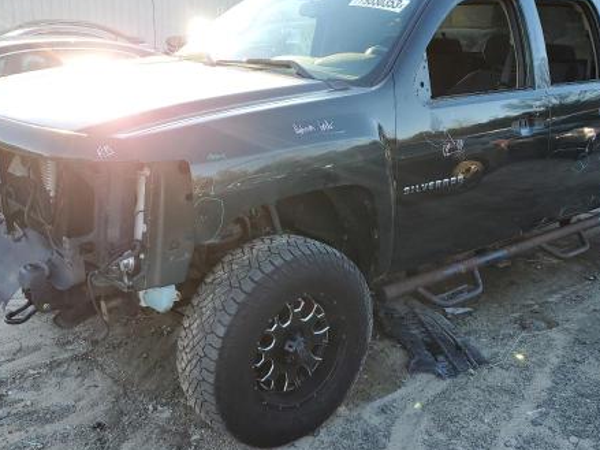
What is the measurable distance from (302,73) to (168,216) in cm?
117

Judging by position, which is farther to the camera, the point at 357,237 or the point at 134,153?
the point at 357,237

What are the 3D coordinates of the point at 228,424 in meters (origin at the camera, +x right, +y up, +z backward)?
(-0.28, -0.80, -2.79)

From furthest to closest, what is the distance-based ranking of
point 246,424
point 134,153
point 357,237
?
1. point 357,237
2. point 246,424
3. point 134,153

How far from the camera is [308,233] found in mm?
3369

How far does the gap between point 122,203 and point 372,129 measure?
3.73ft

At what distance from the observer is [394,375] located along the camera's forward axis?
11.9 feet

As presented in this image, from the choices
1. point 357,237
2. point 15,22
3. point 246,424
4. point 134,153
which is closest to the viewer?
point 134,153

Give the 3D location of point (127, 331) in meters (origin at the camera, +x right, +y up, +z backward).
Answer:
(-0.97, -0.60, -3.96)

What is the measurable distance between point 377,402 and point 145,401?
3.64ft

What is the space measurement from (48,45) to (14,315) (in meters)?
4.53

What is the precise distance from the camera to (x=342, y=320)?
3.08 meters

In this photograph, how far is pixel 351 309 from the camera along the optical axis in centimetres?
308

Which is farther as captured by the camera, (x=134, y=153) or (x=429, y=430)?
(x=429, y=430)

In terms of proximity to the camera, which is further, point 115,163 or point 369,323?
point 369,323

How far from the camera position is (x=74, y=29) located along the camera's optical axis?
1023 cm

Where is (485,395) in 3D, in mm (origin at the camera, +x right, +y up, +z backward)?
(930, -854, -3471)

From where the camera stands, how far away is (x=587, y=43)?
4501mm

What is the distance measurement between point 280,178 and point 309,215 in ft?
1.98

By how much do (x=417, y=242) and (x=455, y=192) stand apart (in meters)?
0.33

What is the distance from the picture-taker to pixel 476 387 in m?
3.54

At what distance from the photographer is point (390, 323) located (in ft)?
13.5

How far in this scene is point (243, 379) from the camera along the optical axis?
2773mm
